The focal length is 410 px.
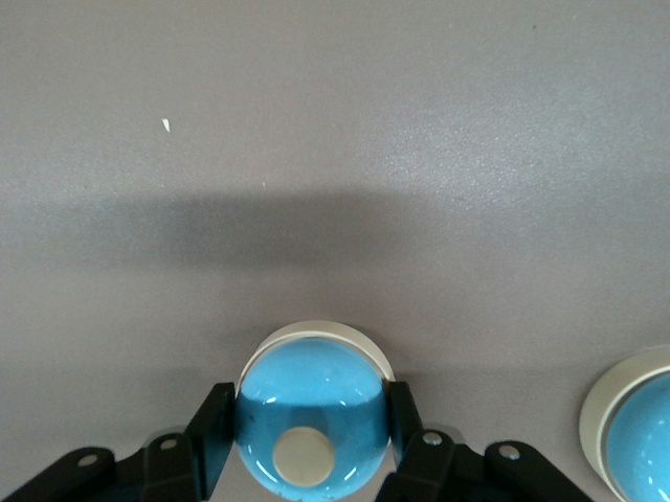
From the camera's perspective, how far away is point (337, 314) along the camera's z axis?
0.16m

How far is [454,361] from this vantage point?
0.524 feet

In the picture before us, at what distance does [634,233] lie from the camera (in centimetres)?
14.7

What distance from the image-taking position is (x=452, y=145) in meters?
0.15

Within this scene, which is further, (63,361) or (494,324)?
(63,361)

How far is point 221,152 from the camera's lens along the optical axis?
0.16 metres

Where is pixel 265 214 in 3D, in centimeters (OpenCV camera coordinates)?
(-2.8, -1.5, 16.0)

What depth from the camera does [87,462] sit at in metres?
0.10

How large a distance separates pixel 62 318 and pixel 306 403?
0.397 ft

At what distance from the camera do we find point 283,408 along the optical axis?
0.424 feet

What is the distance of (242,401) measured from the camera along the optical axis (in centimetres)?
13.9

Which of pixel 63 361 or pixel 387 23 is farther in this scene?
pixel 63 361

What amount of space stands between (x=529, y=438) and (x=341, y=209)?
0.12 metres

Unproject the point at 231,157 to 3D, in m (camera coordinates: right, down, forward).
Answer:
(-0.041, -0.037, 0.158)

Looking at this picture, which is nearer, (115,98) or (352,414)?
(352,414)

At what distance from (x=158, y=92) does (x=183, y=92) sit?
0.01 metres

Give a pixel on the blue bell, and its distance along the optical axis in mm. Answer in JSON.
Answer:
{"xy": [308, 424], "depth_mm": 127}
